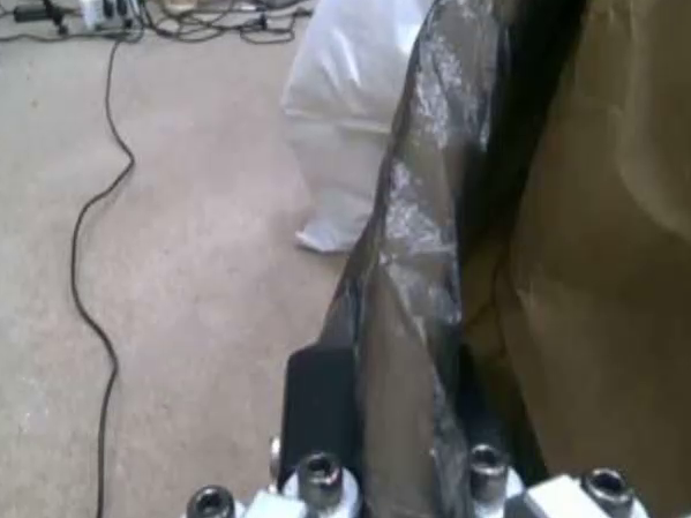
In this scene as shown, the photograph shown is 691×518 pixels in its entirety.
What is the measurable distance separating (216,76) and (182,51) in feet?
0.62

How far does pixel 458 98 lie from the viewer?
0.13 metres

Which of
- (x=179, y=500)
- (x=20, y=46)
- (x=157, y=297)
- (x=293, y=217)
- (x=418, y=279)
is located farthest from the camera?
(x=20, y=46)

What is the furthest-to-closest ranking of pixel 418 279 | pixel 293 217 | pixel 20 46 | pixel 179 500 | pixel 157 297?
1. pixel 20 46
2. pixel 293 217
3. pixel 157 297
4. pixel 179 500
5. pixel 418 279

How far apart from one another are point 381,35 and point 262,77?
815mm

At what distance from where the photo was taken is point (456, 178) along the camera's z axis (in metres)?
0.12

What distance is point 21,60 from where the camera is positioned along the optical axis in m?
1.55

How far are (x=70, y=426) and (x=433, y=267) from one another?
0.71 meters

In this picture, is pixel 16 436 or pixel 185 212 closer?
pixel 16 436

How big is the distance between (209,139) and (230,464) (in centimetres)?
72.5

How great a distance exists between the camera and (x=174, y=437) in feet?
2.28

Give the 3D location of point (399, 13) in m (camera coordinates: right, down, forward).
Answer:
(0.069, -0.234, 0.748)

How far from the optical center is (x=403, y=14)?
745mm

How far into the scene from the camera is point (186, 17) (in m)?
1.86

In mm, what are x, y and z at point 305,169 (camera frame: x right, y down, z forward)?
(-67, -111, 954)

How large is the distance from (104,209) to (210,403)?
466 millimetres

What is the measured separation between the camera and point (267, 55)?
1637 millimetres

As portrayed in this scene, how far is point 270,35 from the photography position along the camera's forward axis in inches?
69.58

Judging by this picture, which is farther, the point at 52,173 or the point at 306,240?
the point at 52,173

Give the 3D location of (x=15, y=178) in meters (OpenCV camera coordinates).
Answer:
(-0.660, -0.121, 1.117)

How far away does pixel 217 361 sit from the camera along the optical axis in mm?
790

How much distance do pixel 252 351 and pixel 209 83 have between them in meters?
0.84

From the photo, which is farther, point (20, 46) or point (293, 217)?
point (20, 46)
